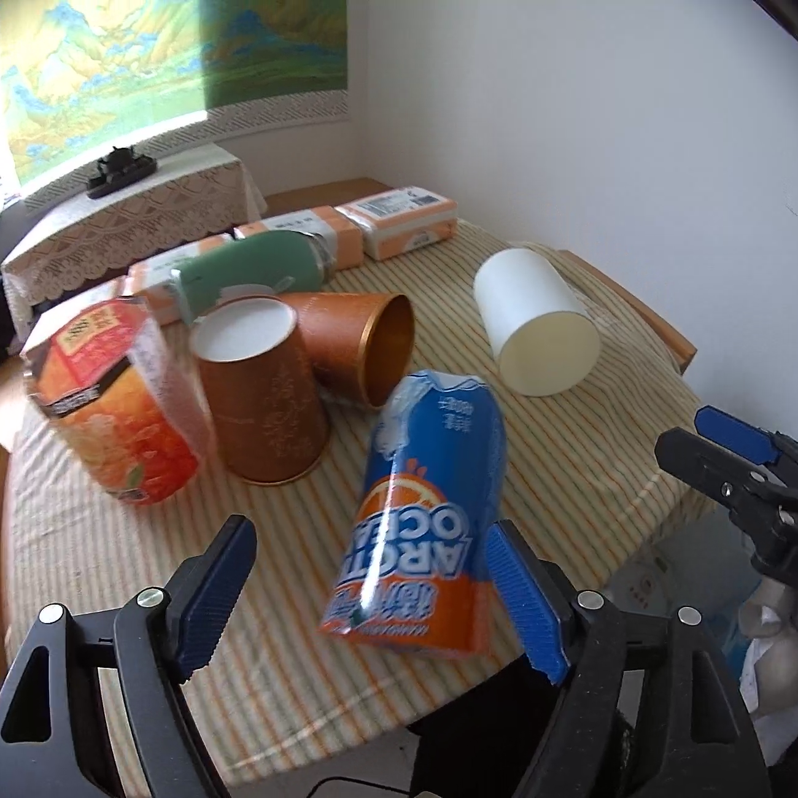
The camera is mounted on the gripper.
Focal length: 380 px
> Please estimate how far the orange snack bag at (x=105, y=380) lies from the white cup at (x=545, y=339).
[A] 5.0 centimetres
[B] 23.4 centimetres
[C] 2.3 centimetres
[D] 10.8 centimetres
[B]
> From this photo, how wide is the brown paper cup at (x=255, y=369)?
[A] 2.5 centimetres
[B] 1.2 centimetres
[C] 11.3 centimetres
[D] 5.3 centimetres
[D]
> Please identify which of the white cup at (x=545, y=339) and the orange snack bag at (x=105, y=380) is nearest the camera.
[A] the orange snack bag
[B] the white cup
[A]
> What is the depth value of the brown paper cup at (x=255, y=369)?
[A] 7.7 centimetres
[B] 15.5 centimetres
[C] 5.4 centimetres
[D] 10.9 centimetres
[B]
